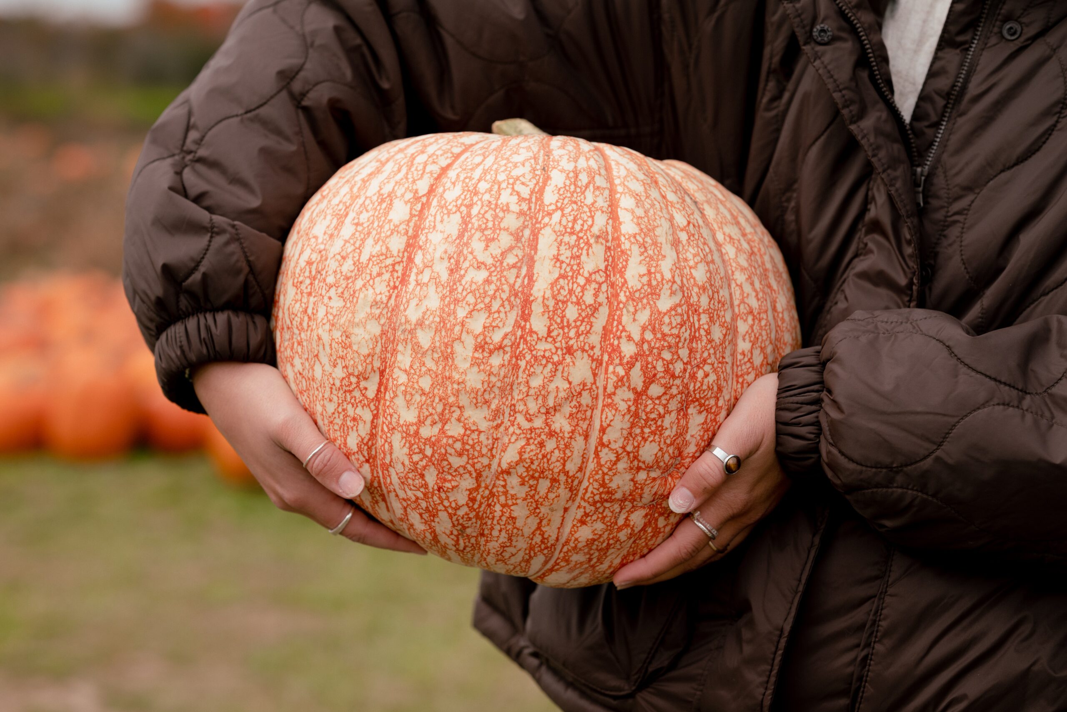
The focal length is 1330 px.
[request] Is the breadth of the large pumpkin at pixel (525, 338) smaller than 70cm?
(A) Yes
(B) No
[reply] A
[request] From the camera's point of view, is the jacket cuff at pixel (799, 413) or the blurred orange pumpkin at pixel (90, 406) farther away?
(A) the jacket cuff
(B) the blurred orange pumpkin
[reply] B
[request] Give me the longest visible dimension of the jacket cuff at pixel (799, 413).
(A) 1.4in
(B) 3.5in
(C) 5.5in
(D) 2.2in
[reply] B
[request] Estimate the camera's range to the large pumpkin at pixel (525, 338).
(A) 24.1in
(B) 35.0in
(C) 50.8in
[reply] B
